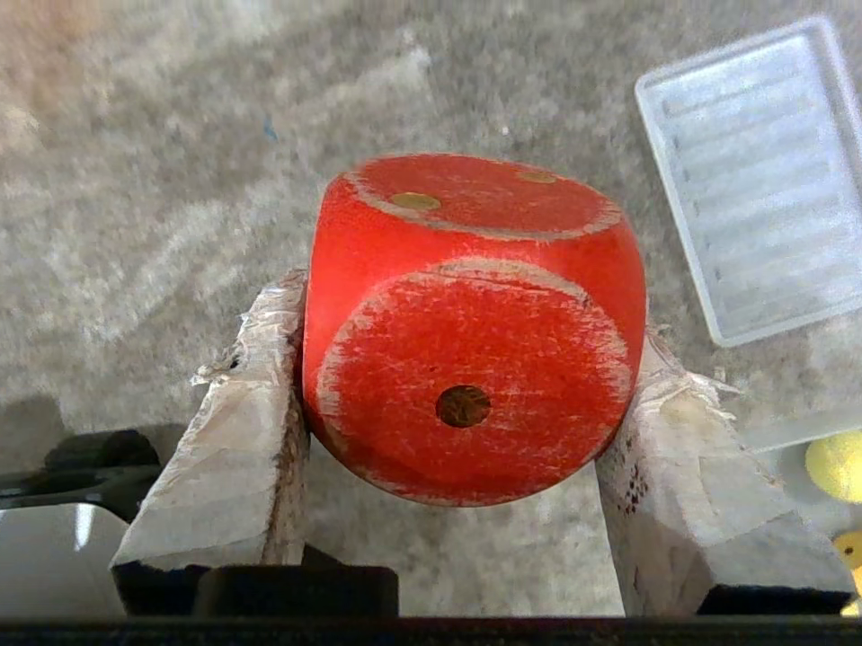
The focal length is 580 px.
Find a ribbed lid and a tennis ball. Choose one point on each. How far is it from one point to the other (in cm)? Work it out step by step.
Ribbed lid: at (773, 179), depth ≈ 53.9 cm
Tennis ball: at (852, 465), depth ≈ 49.1 cm
Offset across the image ≈ 26.2 cm
Depth offset = 53.9 - 49.1 = 4.8 cm
Straight-line distance = √(offset across the image² + depth offset²) = √(26.2² + 4.8²) = 26.6 cm
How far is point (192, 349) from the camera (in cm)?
59.8
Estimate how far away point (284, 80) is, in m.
0.58
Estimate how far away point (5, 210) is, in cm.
61.0
